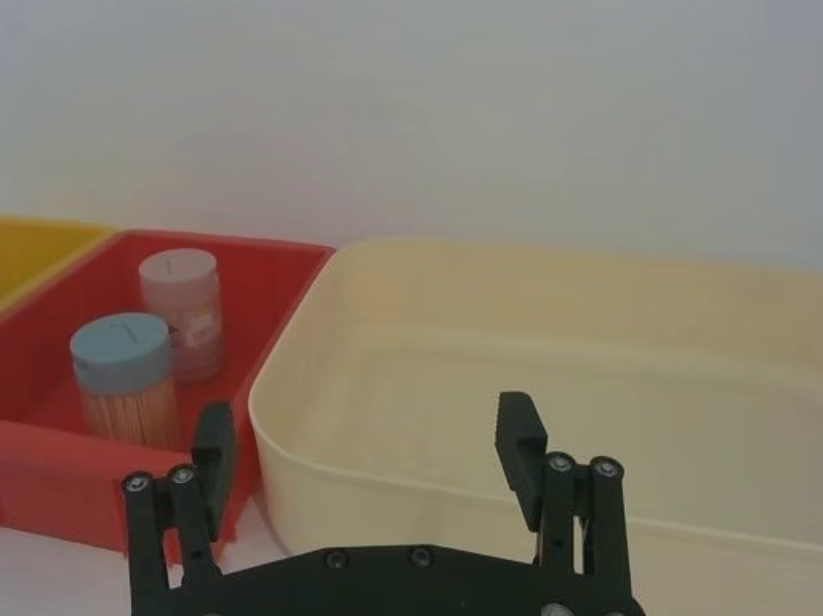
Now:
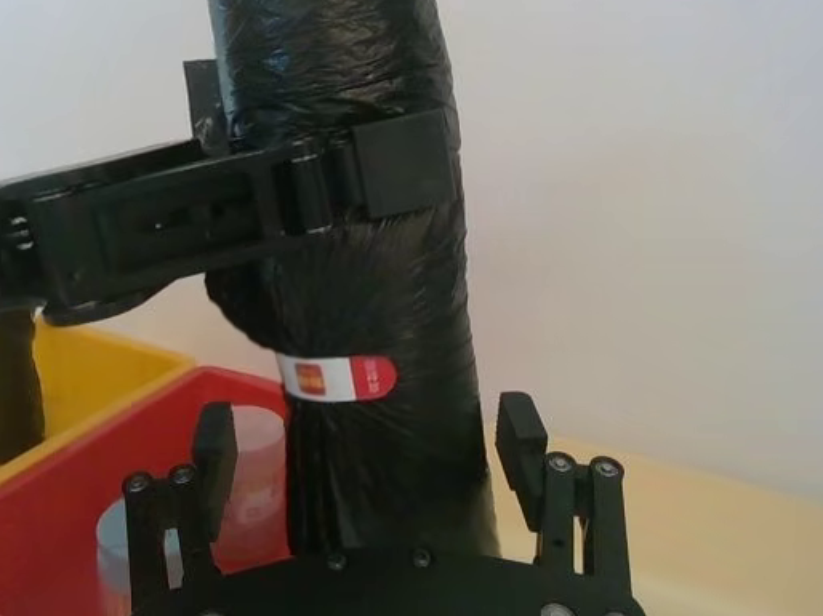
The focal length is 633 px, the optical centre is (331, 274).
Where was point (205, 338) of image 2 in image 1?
[119, 210]
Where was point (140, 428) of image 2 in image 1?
[78, 283]
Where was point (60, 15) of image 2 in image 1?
out of view
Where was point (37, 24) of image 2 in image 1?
out of view
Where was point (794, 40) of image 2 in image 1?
out of view
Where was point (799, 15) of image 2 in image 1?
out of view
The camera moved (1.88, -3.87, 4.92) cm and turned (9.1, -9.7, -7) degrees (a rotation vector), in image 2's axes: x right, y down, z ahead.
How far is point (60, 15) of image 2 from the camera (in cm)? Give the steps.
Match in image 1: out of view, so can't triangulate
Estimated depth ≈ 52.2 cm
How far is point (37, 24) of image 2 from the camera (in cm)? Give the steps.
Match in image 1: out of view, so can't triangulate
Estimated depth ≈ 53.7 cm
